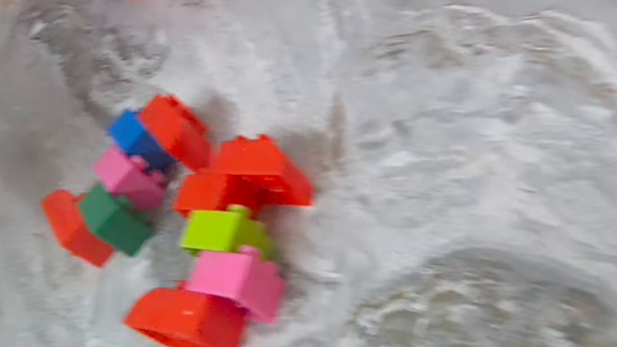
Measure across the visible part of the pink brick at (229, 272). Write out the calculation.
Physical size: about 4.4 cm
Endpoints: (197, 258), (281, 297)
Size in pixels = sqrt((281 - 197)^2 + (297 - 258)^2) = 93 px
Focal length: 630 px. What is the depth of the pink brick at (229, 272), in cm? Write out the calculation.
Distance from the camera = focal length * physical size / size in pixels = 630 * 4.4 / 93 = 29.8 cm
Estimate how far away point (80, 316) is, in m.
0.38
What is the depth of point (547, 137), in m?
0.29
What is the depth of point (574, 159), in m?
0.28
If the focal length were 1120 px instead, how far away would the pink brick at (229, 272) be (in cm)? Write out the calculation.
Distance from the camera = focal length * physical size / size in pixels = 1120 * 4.4 / 93 = 53.0 cm
